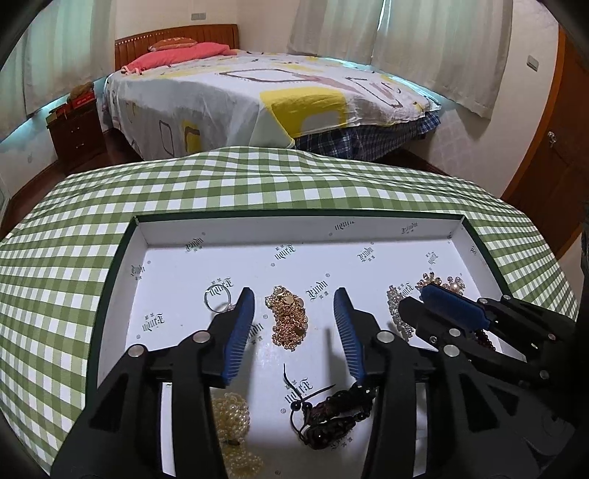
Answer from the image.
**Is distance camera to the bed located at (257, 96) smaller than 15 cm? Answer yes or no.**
No.

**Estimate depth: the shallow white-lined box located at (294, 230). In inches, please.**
Close to 7.4 in.

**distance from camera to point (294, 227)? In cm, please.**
Around 18.5 cm.

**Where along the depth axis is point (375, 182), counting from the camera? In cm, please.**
It's roughly 26.9 cm from the lens.

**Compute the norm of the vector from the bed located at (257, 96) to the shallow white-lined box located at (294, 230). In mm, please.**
Around 251 mm.

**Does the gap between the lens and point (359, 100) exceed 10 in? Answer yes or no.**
Yes.

